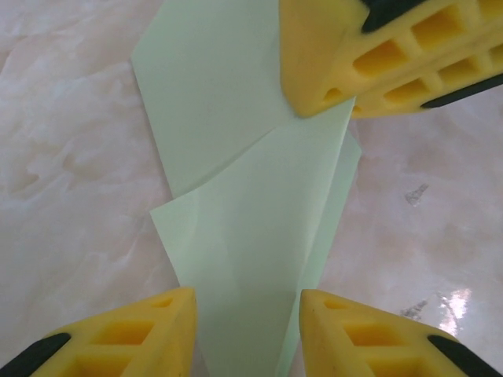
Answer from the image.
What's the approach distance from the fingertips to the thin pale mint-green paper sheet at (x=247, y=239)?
3.0 centimetres
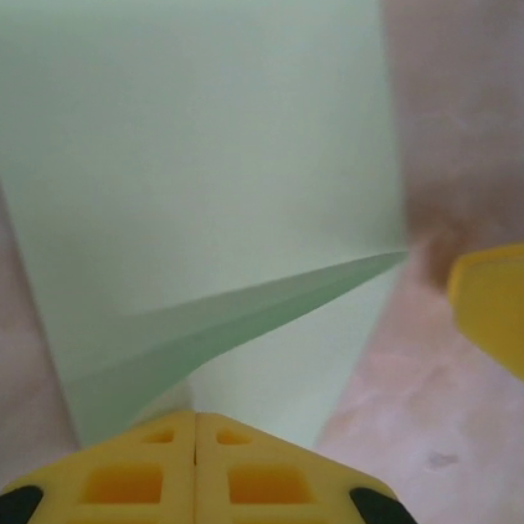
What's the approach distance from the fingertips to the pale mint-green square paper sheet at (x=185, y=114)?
4.0 centimetres
